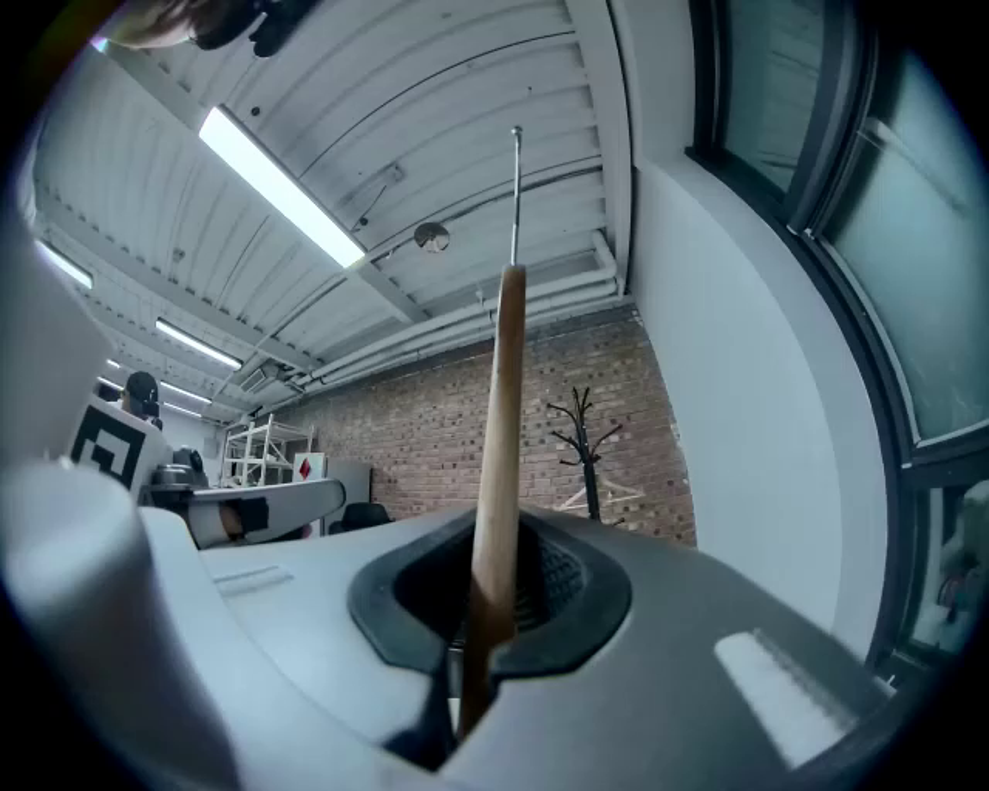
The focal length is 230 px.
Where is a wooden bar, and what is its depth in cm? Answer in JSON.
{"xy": [501, 416], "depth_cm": 9.4}
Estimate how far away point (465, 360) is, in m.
2.08
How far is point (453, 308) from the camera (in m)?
2.12
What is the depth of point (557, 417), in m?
1.62
